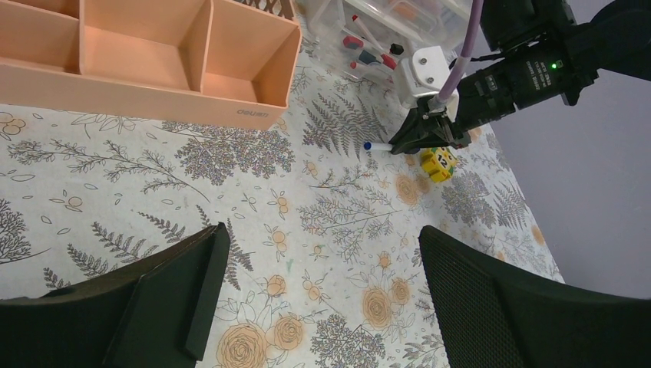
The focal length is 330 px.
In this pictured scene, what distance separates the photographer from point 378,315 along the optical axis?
337 millimetres

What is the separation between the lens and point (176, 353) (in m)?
0.098

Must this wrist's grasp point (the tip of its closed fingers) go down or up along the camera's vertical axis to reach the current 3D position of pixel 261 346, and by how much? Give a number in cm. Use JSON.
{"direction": "down", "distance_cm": 10.6}

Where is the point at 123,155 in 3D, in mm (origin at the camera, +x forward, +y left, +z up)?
(255, 158, 25)

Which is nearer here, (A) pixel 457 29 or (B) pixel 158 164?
(B) pixel 158 164

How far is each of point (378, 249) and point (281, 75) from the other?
0.702 feet

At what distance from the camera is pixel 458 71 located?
28.3 centimetres

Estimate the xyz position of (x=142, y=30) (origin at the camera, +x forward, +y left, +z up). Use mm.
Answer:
(265, 150, 128)

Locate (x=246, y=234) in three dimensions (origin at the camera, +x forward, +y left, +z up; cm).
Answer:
(28.8, 7.0, -4.1)

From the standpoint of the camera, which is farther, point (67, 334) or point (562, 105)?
point (562, 105)

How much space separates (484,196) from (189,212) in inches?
19.33

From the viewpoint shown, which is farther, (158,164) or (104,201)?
(158,164)

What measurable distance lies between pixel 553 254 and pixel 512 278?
77.1 centimetres

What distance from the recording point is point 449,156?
1.698ft

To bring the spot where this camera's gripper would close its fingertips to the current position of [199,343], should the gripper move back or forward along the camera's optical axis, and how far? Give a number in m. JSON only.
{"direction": "back", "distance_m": 0.033}

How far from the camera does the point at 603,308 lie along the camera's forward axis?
50mm

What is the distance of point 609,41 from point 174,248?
13.95 inches

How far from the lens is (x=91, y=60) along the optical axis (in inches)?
9.56

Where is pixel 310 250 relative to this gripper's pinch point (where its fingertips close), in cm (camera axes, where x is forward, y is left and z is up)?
(17.0, 1.4, -4.2)

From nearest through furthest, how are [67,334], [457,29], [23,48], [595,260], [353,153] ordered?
[67,334] < [23,48] < [353,153] < [457,29] < [595,260]

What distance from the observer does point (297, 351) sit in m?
0.273

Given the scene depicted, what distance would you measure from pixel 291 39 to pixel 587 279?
29.22 inches

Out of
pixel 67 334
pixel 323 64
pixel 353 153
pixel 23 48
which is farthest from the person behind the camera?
pixel 323 64

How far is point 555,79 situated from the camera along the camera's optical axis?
30.8cm

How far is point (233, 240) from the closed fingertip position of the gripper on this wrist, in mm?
153

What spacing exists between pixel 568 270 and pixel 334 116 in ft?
2.048

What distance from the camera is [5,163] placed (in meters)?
0.211
